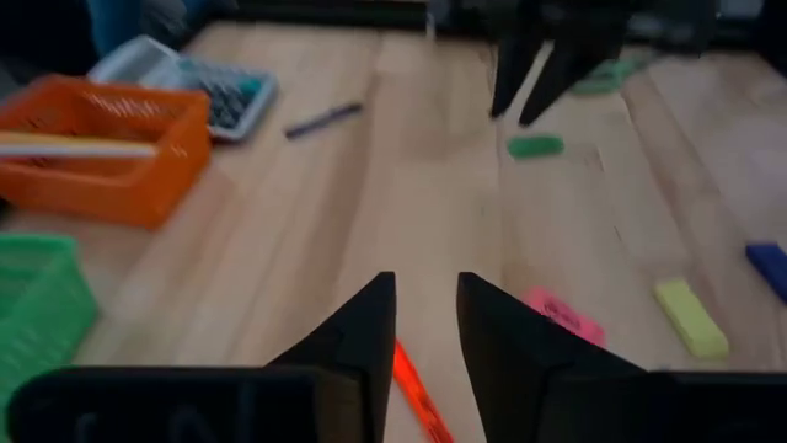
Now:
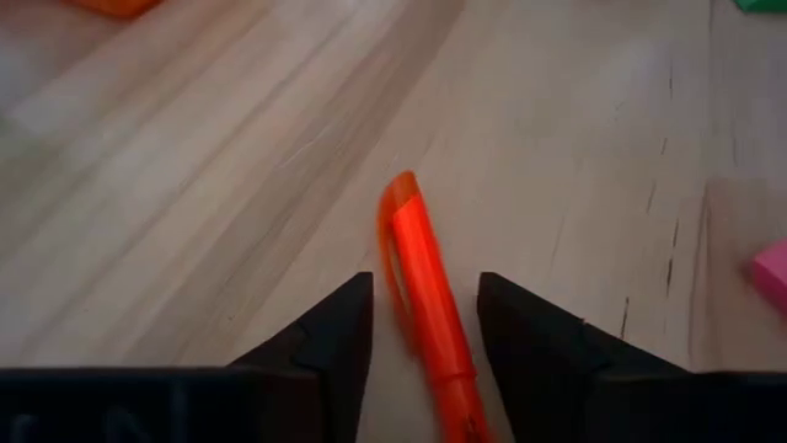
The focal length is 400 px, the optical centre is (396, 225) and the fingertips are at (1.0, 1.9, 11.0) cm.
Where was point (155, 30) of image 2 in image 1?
[177, 231]
